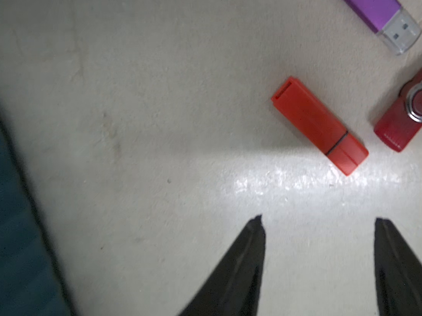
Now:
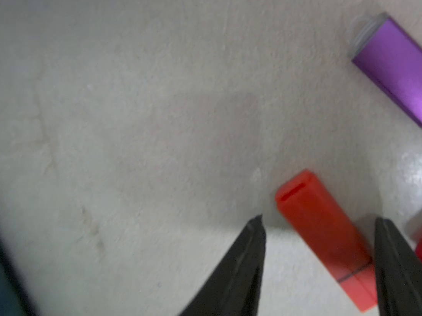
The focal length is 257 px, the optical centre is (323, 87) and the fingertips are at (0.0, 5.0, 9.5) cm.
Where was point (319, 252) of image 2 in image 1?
[308, 134]
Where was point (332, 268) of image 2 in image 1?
[319, 144]
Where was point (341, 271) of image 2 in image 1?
[326, 146]
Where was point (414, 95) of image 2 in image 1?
[372, 10]
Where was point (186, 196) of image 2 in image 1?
[199, 97]
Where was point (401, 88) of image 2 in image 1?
[363, 5]
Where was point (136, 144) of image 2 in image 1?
[160, 52]
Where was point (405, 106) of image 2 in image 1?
[365, 17]
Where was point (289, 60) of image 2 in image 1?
out of view
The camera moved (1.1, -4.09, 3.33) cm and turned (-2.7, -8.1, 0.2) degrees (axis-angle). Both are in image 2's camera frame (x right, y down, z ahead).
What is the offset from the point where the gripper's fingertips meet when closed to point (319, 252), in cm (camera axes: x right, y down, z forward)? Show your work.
In image 1: (308, 134)
Lens distortion: small
Without the rotation = (308, 134) rotated by (2.7, 8.1, -0.2) degrees = (345, 122)
Shift in y = 122 − 252 = -130 px
Pixels from centre = 122 − 87 = 35 px
Depth = (focal length × move down − pixels from centre × move ahead) / shift = (257 × (-4.09) − 35 × 3.33) / (-130) = (-1051.13 − 116.55) / (-130) = -1167.68 / (-130) = 9.0 cm
Right of the camera ≈ -0.1 cm
Down from the camera ≈ 5.4 cm
Offset = (right, down, depth) − fingertips = (-0.1, 5.4, 9.0) − (0.0, 5.0, 9.5) = (-0.1, 0.4, -0.5) cm
Between the fingers? yes
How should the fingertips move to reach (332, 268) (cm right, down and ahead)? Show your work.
In image 1: (319, 144)
Lens distortion: small
Without the rotation = (319, 144) rotated by (2.7, 8.1, -0.2) degrees = (356, 132)
Shift in y = 132 − 268 = -136 px
Pixels from centre = 132 − 87 = 45 px
Depth = (focal length × move down − pixels from centre × move ahead) / shift = (257 × (-4.09) − 45 × 3.33) / (-136) = (-1051.13 − 149.85) / (-136) = -1200.98 / (-136) = 8.8 cm
Right of the camera ≈ 0.3 cm
Down from the camera ≈ 5.8 cm
Offset = (right, down, depth) − fingertips = (0.3, 5.8, 8.8) − (0.0, 5.0, 9.5) = (0.3, 0.8, -0.7) cm
Between the fingers? yes
